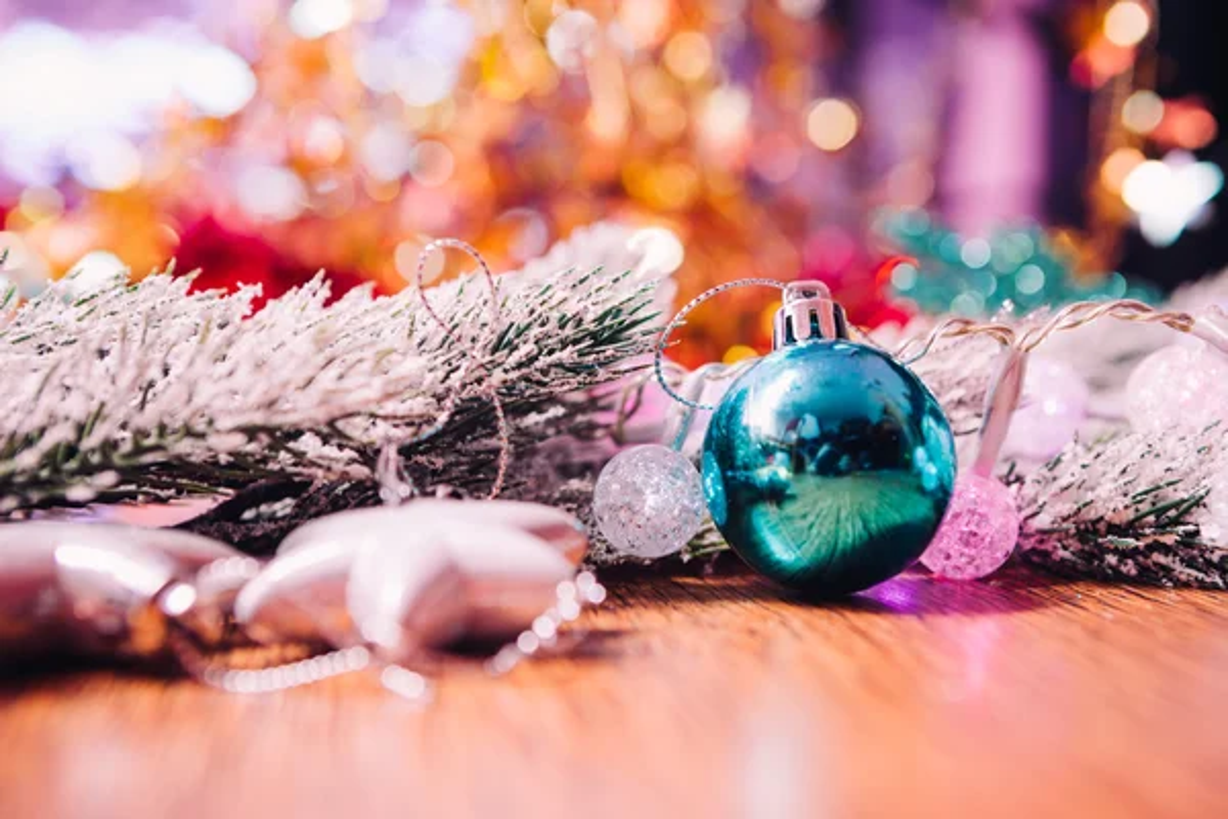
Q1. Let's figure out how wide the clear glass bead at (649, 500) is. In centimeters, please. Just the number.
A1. 2.3

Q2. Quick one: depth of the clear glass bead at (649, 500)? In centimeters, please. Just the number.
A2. 27.7

